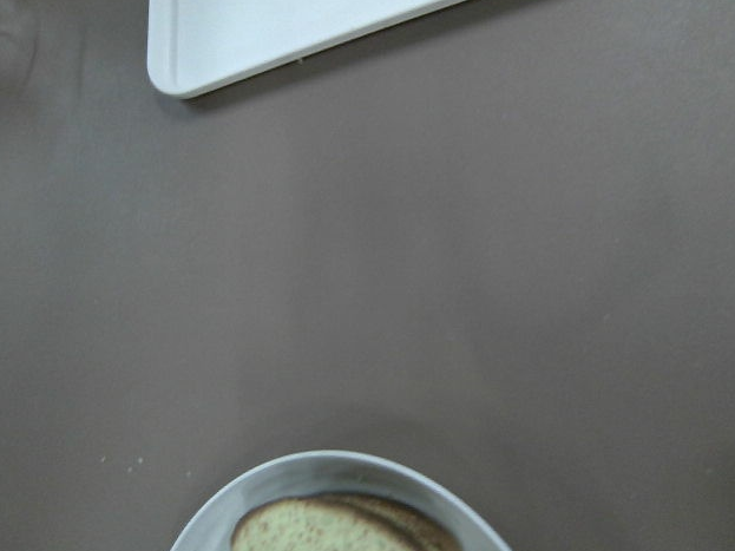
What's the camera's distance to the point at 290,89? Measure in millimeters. 332 millimeters
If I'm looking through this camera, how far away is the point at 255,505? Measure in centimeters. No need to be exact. 26 centimeters
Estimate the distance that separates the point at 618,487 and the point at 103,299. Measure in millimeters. 312 millimeters
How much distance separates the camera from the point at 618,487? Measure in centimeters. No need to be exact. 22 centimeters
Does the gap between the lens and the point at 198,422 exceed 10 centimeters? yes
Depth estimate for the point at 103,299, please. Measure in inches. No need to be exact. 14 inches
